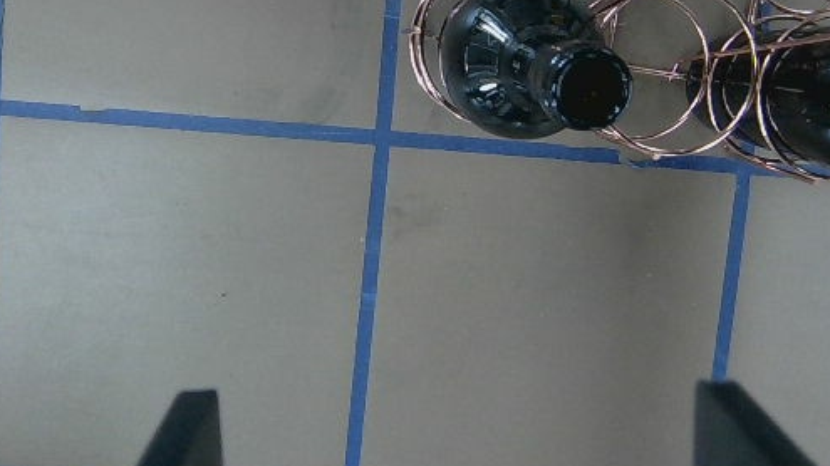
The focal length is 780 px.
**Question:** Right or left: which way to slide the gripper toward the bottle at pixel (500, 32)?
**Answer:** Right.

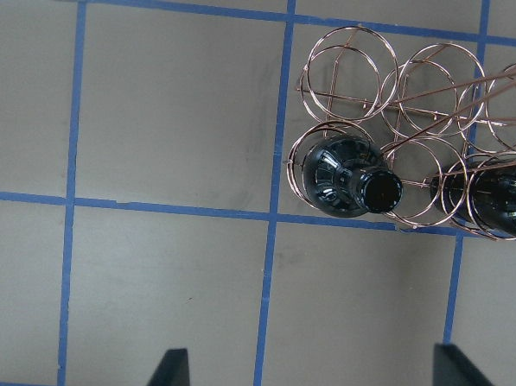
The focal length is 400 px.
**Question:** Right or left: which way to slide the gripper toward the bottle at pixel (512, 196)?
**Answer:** Right.

